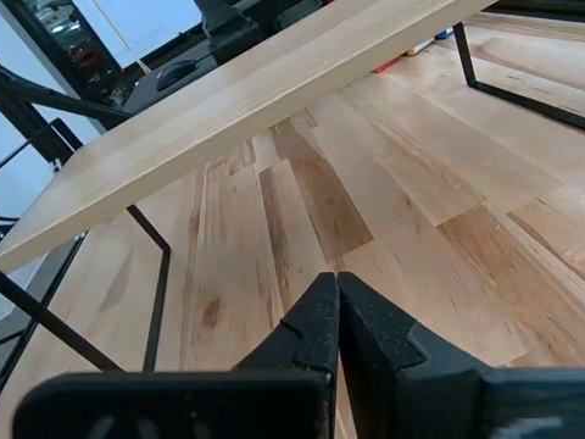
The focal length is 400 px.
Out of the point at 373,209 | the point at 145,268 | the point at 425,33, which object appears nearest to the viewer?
the point at 425,33

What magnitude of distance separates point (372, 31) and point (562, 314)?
0.617 feet

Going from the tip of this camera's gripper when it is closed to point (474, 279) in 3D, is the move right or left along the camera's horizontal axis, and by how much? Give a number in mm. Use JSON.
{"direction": "right", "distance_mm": 101}

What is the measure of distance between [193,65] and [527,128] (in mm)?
958

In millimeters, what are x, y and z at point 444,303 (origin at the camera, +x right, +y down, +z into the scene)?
(95, 52, 244)

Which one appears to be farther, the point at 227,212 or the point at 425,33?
the point at 227,212

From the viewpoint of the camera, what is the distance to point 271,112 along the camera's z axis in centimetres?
21.7

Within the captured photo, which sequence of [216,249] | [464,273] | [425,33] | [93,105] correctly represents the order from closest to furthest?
[425,33] < [464,273] < [216,249] < [93,105]

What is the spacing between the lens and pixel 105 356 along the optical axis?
33.7 cm

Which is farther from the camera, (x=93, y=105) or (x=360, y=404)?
(x=93, y=105)

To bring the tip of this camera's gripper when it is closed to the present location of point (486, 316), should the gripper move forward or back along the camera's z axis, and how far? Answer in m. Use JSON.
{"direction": "forward", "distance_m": 0.115}

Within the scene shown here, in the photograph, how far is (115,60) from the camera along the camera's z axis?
2.795 meters

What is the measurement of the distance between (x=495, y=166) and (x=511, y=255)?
0.329 ft

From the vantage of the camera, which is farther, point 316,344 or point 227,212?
point 227,212

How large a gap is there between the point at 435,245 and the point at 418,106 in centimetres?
23.6

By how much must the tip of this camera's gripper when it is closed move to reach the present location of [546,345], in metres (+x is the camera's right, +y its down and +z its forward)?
(0.116, 0.046, 0.088)

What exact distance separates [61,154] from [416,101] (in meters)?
0.604

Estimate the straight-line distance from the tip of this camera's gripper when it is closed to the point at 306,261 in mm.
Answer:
229

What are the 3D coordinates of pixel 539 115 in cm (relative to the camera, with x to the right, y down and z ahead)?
(21.7, -9.2, 34.0)

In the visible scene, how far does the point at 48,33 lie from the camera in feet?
8.707

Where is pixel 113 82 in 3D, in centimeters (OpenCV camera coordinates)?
(-128.1, -98.4, 286.8)

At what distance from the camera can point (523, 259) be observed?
0.789 feet

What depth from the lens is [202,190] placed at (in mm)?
565

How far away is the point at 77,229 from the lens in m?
0.234

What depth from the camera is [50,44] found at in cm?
268.6

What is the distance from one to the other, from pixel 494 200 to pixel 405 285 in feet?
0.315

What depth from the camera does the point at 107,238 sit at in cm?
60.0
